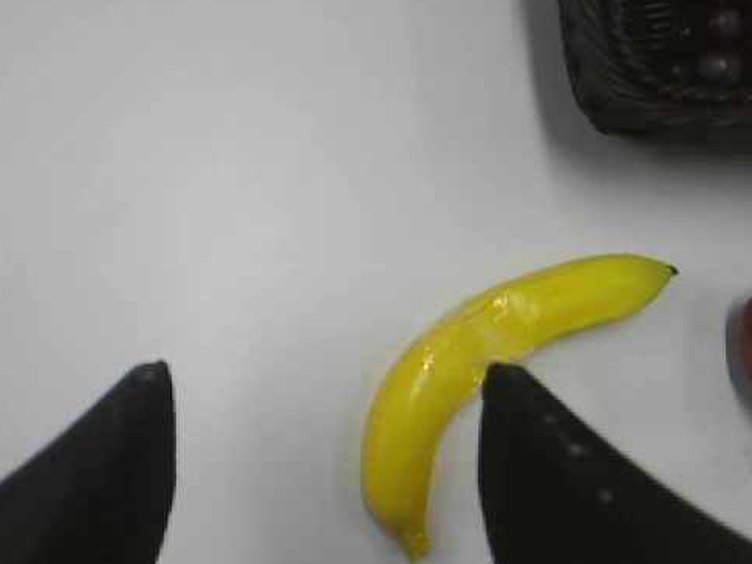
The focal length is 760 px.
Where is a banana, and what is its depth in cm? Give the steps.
Pixel: (502, 324)
Opposite edges: (367, 506), (590, 257)
Apparent size = √((590 − 367)² + (506 − 257)²) = 334 px
Actual size ≈ 16.2 cm
Distance = focal length × actual size ÷ apparent size = 760 × 16.2 ÷ 334 = 36.9 cm
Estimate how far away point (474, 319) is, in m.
0.366
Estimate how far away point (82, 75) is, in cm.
42.1
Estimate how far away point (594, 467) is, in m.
0.087
